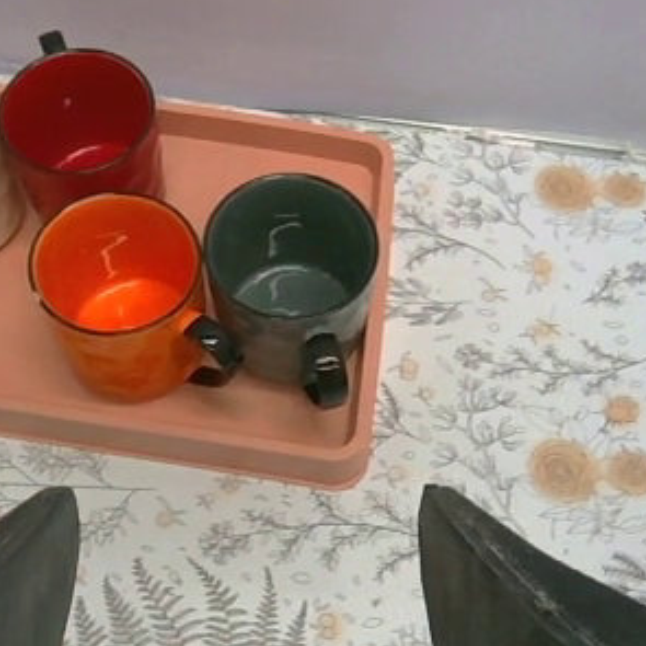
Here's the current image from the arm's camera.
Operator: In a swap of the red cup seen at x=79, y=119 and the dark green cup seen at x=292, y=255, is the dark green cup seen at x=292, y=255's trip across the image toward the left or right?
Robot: left
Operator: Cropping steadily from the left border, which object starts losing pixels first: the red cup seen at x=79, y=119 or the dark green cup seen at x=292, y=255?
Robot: the red cup
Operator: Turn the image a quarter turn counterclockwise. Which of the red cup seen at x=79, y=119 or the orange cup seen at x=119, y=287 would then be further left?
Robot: the red cup
